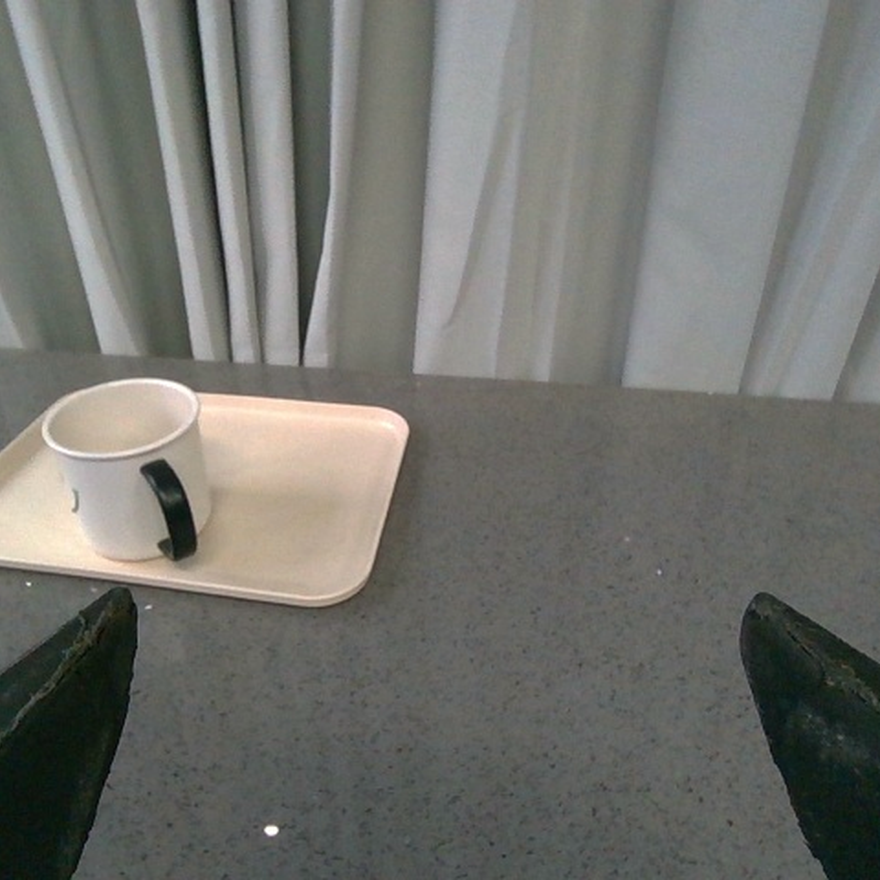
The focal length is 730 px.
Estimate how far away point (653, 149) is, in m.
0.546
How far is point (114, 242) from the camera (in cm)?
67.4
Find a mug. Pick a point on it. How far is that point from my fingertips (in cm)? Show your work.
Where the fingertips would meet: pixel (437, 612), depth ≈ 10.0 cm
Mug: pixel (153, 453), depth ≈ 41.8 cm
Ahead = object depth - fingertip depth = 41.8 - 10.0 = 31.8 cm
Right of the fingertips ≈ -13.8 cm
Down from the fingertips ≈ -2.0 cm
Straight-line distance = √(ahead² + right² + down²) = √(31.8² + (-13.8)² + (-2.0)²) = 34.7 cm
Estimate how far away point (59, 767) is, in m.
0.079
